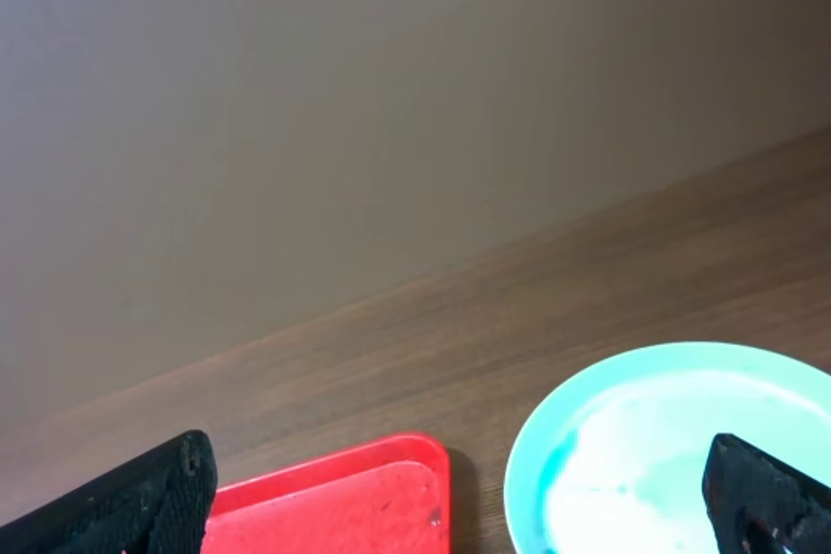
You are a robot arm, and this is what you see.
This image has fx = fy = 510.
**How far from the tips of my gripper is the blue plate at pixel (602, 491)?**
Approximately 0.215 m

